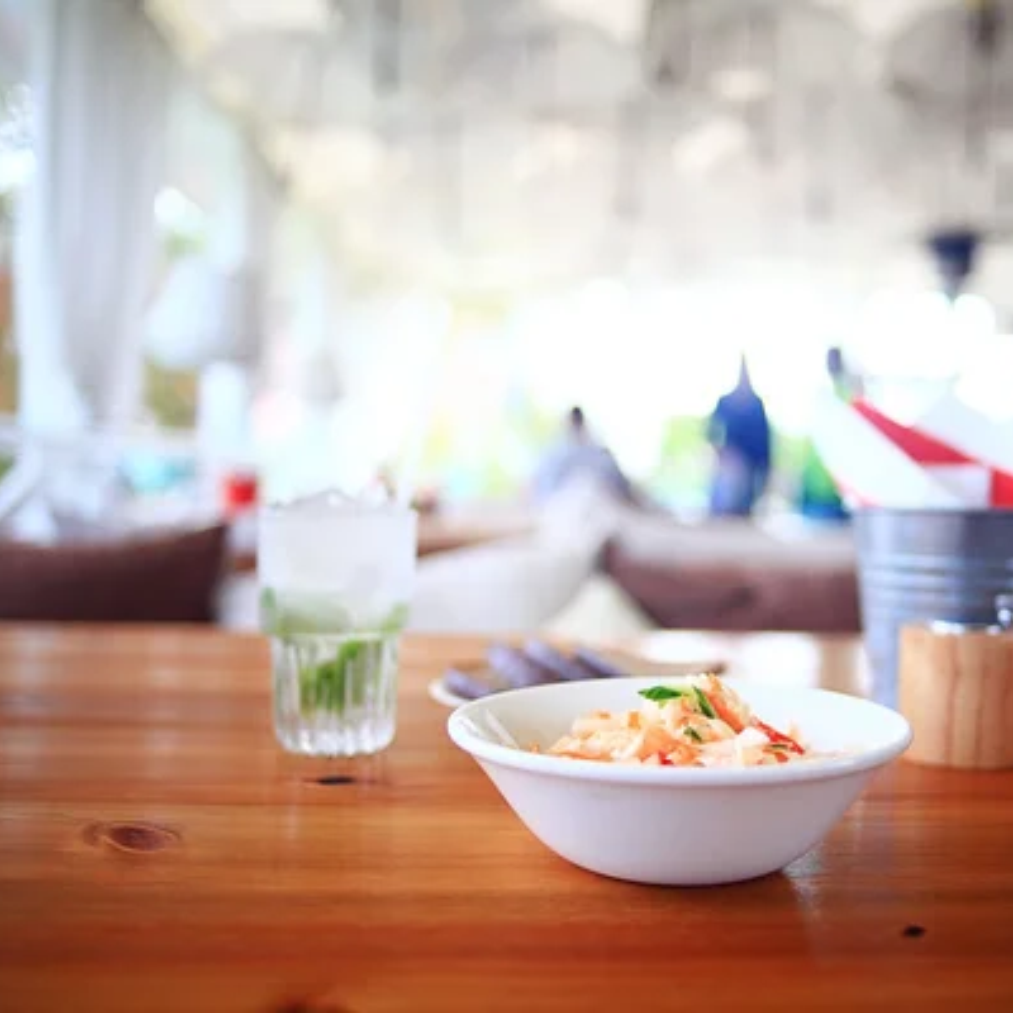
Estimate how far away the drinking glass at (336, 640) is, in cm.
80.5
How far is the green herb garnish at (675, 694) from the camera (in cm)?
60.4
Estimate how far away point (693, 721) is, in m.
0.58
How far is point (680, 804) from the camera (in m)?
0.49
